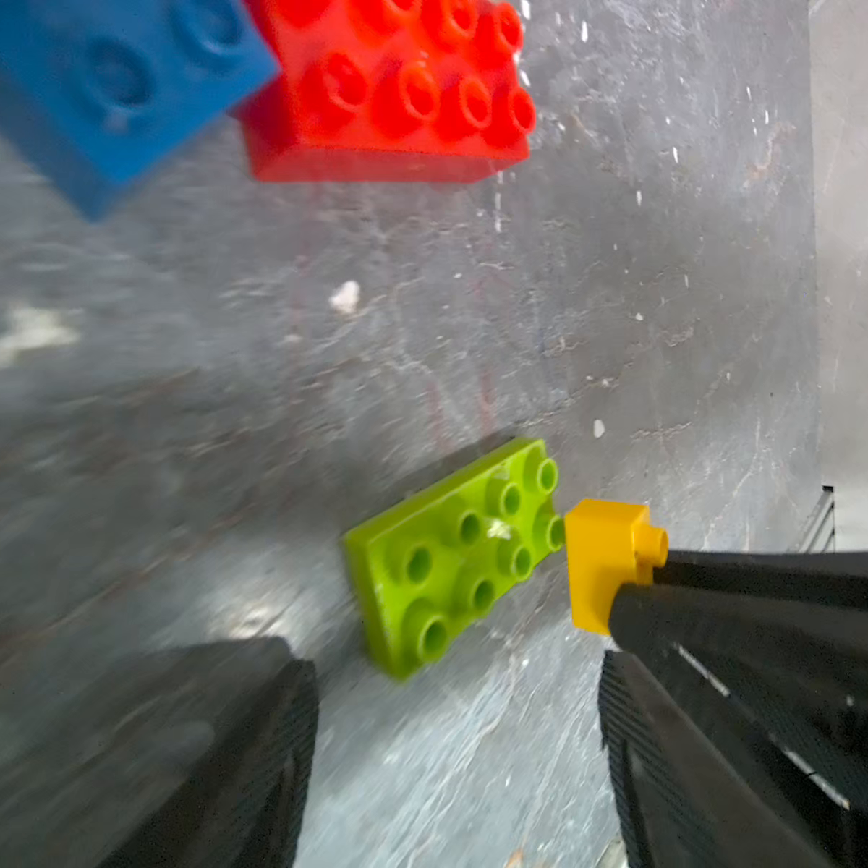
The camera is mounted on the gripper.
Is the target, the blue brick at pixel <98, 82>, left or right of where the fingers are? Easy: left.
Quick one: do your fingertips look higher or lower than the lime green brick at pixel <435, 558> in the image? In the image, the fingertips appear lower than the lime green brick at pixel <435, 558>.
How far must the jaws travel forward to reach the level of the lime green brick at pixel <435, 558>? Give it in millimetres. About 20 mm.
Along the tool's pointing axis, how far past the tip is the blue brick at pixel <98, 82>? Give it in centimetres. 0.6 cm from the fingertips.
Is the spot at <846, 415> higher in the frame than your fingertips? Yes.
